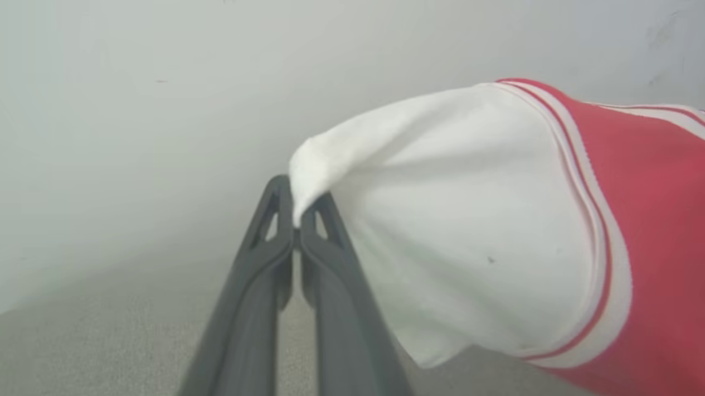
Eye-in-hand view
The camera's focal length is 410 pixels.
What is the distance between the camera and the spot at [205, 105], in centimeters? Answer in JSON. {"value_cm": 52.5}
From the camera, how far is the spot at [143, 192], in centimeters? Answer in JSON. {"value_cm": 56.7}
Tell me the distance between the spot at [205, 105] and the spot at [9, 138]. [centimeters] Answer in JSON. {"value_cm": 25.4}
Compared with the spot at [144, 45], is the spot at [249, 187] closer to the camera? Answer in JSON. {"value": false}
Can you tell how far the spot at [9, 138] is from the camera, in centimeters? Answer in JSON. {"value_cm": 47.1}
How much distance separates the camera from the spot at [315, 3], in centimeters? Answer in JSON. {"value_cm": 49.9}
